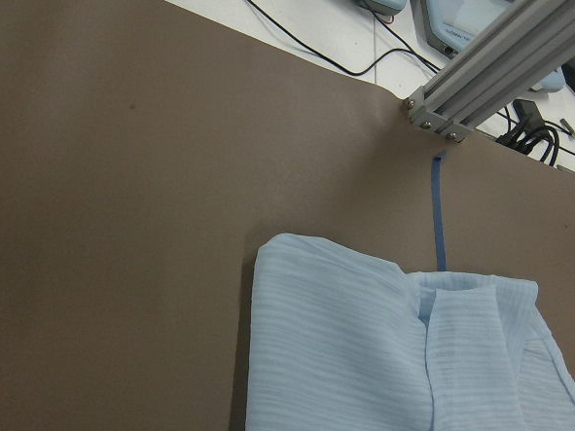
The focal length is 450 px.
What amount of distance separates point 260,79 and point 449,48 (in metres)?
0.452

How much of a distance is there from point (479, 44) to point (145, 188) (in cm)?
29.7

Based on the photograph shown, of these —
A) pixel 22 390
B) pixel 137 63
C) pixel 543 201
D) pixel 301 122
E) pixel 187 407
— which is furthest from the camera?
pixel 543 201

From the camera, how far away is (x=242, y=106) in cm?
37.0

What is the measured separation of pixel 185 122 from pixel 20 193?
0.123 m

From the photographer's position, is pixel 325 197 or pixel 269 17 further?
pixel 269 17

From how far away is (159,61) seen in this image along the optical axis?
0.352 metres

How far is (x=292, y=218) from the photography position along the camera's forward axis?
0.348 meters

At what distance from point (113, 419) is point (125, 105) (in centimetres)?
20.7

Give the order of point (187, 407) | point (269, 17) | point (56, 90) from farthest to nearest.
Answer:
point (269, 17) > point (56, 90) > point (187, 407)

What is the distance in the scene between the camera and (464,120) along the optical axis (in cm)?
44.1

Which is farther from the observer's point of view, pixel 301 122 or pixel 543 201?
pixel 543 201

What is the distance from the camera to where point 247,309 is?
0.998ft

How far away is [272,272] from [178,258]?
0.063 m

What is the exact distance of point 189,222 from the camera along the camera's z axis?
30.9 centimetres

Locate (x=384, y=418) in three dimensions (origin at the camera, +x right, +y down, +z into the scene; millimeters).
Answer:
(67, 140, 310)

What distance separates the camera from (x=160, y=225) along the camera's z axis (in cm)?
29.8

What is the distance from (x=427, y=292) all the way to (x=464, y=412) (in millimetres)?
91

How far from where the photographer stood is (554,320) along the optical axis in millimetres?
429

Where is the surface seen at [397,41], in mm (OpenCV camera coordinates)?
(167, -264, 690)

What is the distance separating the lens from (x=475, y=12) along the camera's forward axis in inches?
30.83

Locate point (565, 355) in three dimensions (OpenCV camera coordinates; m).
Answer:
(0.257, 0.130, 0.417)

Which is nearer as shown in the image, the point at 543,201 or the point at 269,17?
the point at 543,201
